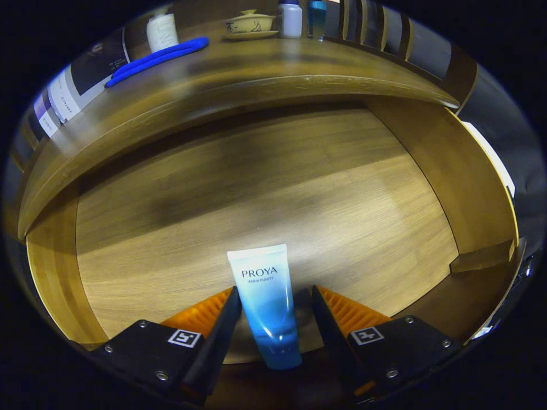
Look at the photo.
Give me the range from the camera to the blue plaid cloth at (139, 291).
I can't tell, because I don't see any blue plaid cloth.

open drawer visible? Write 1 for yes and 0 for no.
1

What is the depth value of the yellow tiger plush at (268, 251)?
I can't see the yellow tiger plush here.

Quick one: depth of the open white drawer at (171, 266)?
This image doesn't seem to have an open white drawer in it.

Is it more than 10 in from the camera to the point at (290, 208)? Write 1 for yes and 0 for no.
0

Can you tell me whether the point at (235, 163) or the tube at (267, 307) is closer to the camera?
The tube at (267, 307) is closest.

